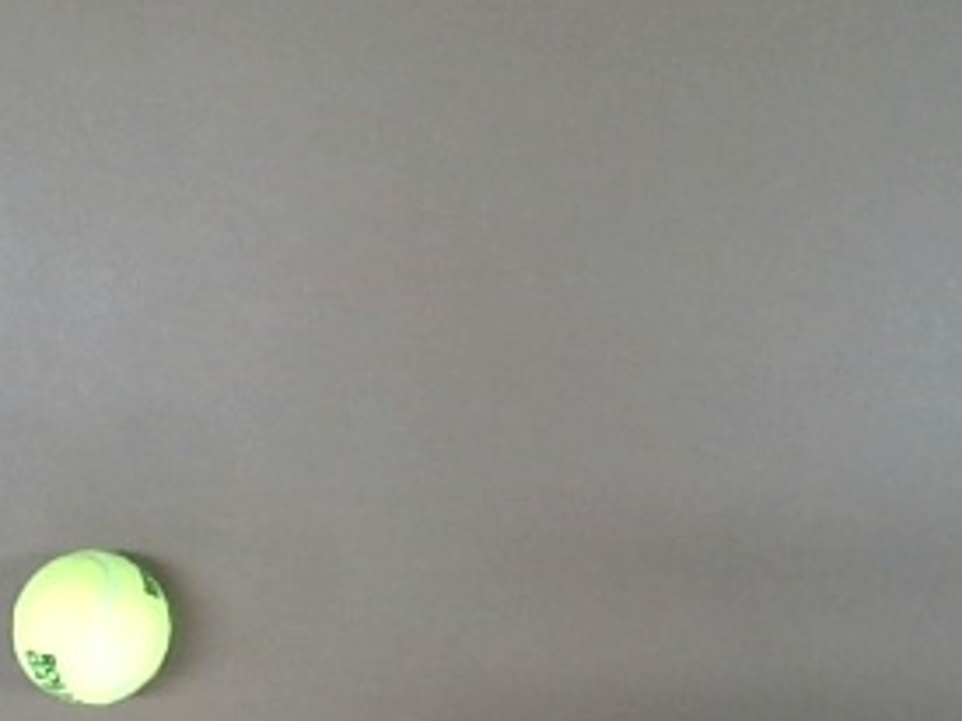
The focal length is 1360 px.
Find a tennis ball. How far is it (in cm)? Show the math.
Pixel: (92, 607)
Edge pixels: (15, 628), (169, 628)
Span in pixels = 169 - 15 = 154 px
Real span ≈ 6.6 cm
Depth = focal length × real span / span in pixels = 1360 × 6.6 / 154 = 58.3 cm
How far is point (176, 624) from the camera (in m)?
0.64
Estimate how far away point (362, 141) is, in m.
0.61
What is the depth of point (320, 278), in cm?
62.0
